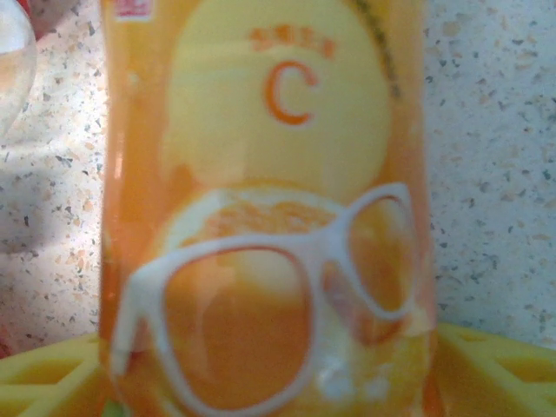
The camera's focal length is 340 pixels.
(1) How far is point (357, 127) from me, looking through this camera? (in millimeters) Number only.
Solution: 61
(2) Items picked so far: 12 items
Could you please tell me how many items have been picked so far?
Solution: 12 items
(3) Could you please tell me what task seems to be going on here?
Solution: The gripper seems to be picking up or holding an orange drink package.
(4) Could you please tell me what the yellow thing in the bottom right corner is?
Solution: It looks like one of the gripper's fingers.
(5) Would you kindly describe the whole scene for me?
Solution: A blurry close-up shows an orange and yellow package in front of a pale speckled surface. Yellow gripper fingers are visible at the lower left and lower right. Part of something clear and rounded, with a little red near it, shows at the upper left edge.
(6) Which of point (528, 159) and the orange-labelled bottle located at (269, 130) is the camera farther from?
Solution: point (528, 159)
